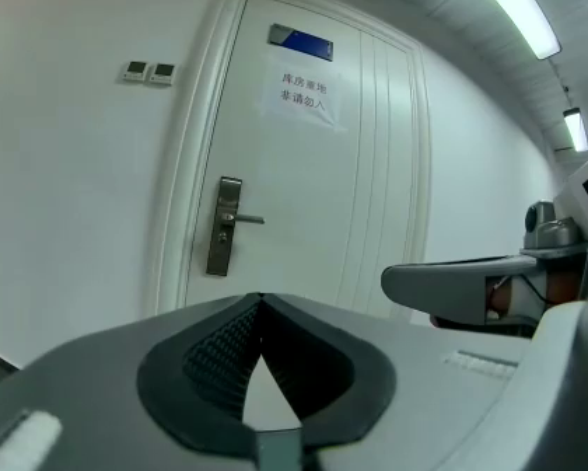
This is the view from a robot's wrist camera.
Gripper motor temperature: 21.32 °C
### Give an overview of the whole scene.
The view looks up past a dark gripper and a grey surface towards a closed pale door with a metal handle, a blue plate and a sheet of Chinese text. Two small panels are mounted on the wall to the left of the door. On the right there is a grey, arm-like piece of equipment beneath bright ceiling lights.

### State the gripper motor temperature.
21.32 °C

### Quick check: how far is pixel <128, 124> from the paper sign seen at <303, 96>?
64.0cm.

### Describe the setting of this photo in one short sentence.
It is an indoor room with white walls, a closed pale door and bright ceiling lights.

